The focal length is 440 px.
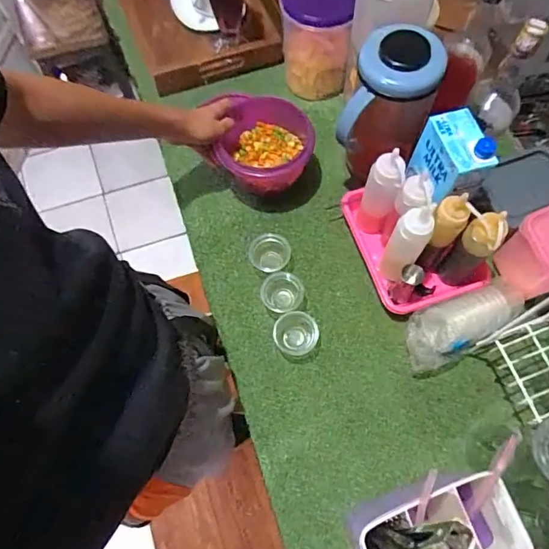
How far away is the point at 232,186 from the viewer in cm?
77.6

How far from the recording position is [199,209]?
0.755 metres

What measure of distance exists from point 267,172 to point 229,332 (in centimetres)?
24.6

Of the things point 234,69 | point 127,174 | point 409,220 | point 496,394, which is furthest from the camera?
point 127,174

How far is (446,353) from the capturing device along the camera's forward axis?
2.042 ft

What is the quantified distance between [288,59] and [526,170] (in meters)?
0.448

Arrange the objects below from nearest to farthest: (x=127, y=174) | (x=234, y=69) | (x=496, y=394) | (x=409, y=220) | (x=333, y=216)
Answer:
(x=409, y=220) → (x=496, y=394) → (x=333, y=216) → (x=234, y=69) → (x=127, y=174)

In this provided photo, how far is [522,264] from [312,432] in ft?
1.321

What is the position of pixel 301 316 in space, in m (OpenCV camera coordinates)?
(0.041, 0.062, 0.650)

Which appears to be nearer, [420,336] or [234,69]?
[420,336]

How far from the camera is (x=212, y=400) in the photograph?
521mm

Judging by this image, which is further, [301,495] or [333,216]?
[333,216]

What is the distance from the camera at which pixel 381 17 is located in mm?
640

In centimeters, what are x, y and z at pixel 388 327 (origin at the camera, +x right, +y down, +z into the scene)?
(17.7, 8.2, 67.6)

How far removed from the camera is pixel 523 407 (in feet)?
2.037

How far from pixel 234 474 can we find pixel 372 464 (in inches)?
31.27

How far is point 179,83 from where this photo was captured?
82.8cm

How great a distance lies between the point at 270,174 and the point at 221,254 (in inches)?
5.91

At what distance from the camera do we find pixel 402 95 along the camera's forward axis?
584 millimetres

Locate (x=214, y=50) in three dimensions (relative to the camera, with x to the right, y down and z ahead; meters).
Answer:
(-0.108, -0.407, 0.841)

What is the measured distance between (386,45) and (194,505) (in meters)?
1.232

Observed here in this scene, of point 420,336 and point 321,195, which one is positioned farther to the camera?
point 321,195

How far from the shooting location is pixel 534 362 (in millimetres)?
643
